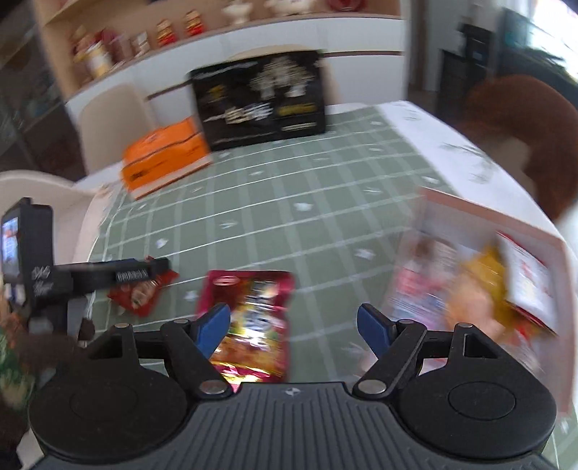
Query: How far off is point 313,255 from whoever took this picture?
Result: 29.6 centimeters.
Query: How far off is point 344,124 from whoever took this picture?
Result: 47.6 centimeters.
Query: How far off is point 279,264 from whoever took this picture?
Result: 29.4 centimeters.
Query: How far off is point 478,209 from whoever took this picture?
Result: 22.9 centimeters.
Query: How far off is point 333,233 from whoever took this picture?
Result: 31.3 centimeters.
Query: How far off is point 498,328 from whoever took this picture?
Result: 18.0 centimeters.
